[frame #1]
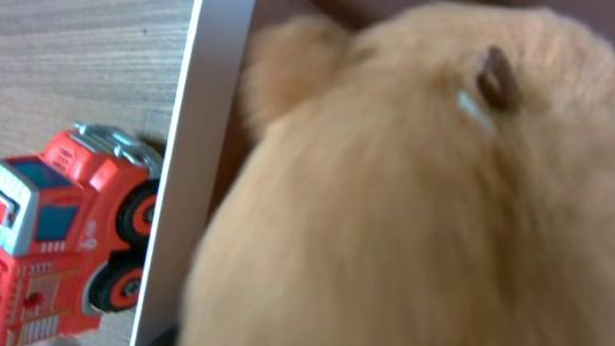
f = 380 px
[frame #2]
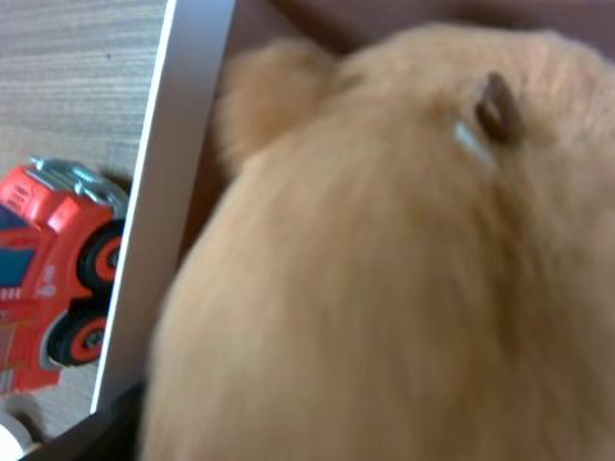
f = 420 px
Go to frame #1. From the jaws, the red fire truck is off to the left as seen in the photo.
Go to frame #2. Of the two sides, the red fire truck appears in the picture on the left.
